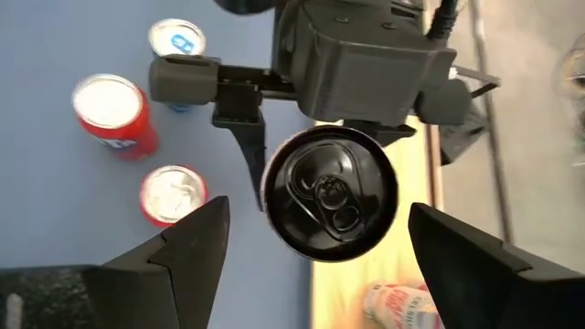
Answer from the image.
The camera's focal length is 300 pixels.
Along the gripper's pointing direction, the white can at [398, 305] lies ahead of the fingertips by 6.0 inches.
Along the gripper's pointing direction, the red can at [111, 101] lies ahead of the fingertips by 7.2 inches.
Along the gripper's pointing direction, the slim can at [174, 190] lies ahead of the fingertips by 6.1 inches.
